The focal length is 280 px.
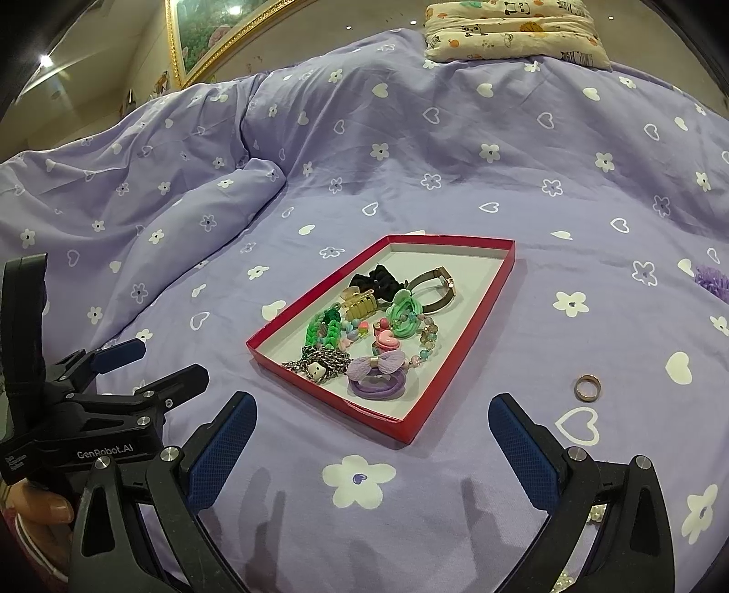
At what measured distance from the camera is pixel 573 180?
38.3 cm

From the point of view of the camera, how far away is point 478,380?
20.5cm

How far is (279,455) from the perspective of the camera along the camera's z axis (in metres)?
0.170

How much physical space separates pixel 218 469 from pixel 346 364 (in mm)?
187

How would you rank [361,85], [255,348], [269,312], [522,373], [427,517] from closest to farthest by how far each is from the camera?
[427,517] < [522,373] < [255,348] < [269,312] < [361,85]

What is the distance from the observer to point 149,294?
489 millimetres

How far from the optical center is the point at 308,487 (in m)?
0.146

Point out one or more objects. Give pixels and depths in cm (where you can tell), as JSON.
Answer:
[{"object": "ring", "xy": [586, 388]}, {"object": "tray", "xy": [396, 426], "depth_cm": 16.3}]

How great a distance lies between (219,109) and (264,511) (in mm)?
1085

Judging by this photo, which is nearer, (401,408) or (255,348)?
(401,408)

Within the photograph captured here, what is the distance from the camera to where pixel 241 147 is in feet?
2.506

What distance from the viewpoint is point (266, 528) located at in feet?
0.409

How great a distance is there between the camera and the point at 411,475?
14.7 centimetres

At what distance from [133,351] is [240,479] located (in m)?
0.148

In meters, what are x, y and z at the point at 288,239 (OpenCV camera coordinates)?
(-0.172, -0.154, 0.558)

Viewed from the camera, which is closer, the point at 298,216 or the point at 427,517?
the point at 427,517

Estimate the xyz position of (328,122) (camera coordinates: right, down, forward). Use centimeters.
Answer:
(-10.5, -47.4, 57.9)

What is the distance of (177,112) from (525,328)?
109.0 cm
